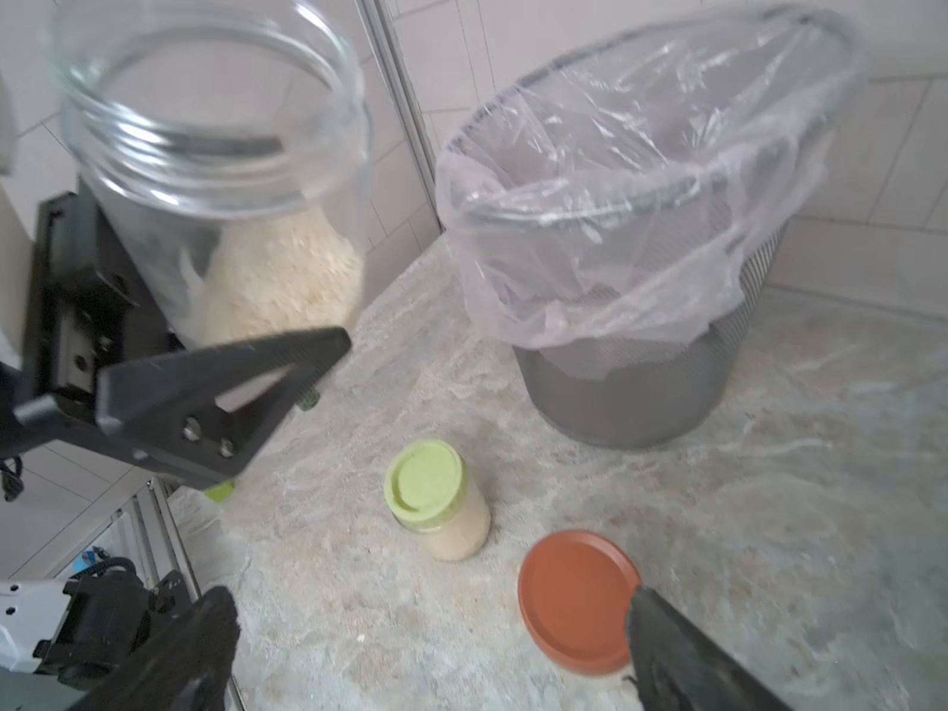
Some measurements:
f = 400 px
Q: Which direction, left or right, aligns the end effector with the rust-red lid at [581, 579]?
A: right
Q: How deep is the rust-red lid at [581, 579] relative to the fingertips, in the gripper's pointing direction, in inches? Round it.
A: approx. 5 in
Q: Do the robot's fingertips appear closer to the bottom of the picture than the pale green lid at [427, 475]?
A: yes
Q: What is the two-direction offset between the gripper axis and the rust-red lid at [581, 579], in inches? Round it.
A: right 4 in, then down 6 in
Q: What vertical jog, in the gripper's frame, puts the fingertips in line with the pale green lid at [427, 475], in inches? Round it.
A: down 6 in
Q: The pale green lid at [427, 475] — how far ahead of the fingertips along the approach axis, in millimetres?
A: approx. 237 mm
